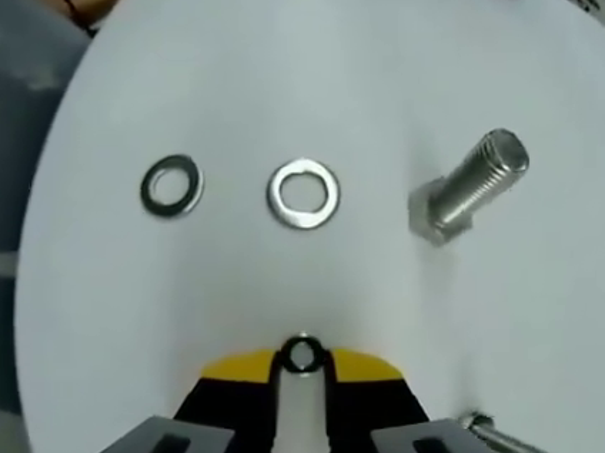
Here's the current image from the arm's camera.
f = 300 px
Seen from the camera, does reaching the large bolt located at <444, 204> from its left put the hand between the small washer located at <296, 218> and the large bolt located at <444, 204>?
yes

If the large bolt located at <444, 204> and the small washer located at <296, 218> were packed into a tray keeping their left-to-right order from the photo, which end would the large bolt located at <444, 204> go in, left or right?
right

